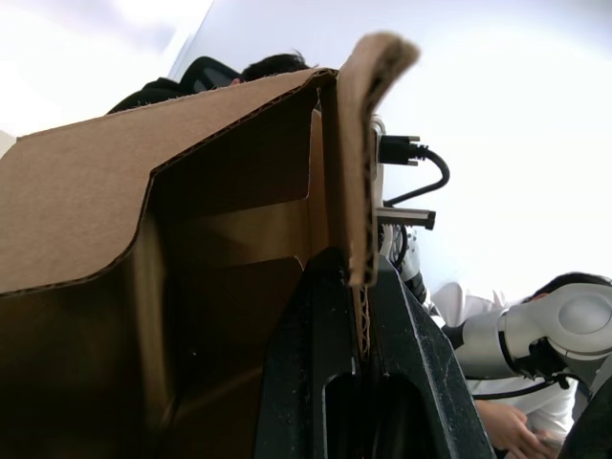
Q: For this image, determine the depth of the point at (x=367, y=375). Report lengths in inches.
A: Somewhere near 2.5 inches.
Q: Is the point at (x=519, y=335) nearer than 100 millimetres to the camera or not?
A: no
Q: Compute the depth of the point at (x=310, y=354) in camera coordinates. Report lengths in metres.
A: Roughly 0.062 metres.
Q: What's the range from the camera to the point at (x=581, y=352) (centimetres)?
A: 28.5 centimetres.
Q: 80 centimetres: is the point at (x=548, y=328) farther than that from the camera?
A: no
